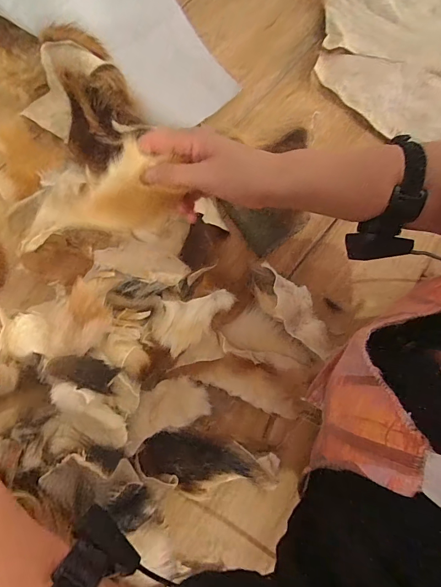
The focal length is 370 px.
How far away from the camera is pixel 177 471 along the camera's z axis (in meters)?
0.45

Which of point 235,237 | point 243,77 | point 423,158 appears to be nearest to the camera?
point 423,158

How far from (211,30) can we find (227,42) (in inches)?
1.27

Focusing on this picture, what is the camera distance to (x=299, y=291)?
19.65 inches

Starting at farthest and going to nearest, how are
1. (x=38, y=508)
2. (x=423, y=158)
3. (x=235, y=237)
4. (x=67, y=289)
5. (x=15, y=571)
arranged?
(x=235, y=237) → (x=67, y=289) → (x=38, y=508) → (x=423, y=158) → (x=15, y=571)

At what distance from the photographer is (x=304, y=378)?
0.47m

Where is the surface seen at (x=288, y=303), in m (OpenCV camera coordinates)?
(0.086, 0.012, 0.465)

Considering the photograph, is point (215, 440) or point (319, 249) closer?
point (215, 440)

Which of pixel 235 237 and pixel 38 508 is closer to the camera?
pixel 38 508

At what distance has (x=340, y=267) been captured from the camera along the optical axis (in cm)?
53.1

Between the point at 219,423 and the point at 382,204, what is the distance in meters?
0.32

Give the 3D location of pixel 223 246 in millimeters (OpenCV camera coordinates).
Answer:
(4, -65, 508)

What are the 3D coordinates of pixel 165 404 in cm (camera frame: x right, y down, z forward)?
(-6.8, 13.7, 45.3)

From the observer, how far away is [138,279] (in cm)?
46.8

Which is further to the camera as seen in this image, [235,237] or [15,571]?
[235,237]

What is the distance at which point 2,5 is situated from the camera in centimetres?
52.5

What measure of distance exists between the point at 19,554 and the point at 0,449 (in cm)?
14.4

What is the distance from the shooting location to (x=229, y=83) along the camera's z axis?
1.989 ft

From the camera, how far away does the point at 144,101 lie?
0.58 metres

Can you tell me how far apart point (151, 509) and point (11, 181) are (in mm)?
471

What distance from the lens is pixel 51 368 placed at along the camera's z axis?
0.41m

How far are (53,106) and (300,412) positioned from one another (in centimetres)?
57.2

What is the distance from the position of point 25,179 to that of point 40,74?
170 mm
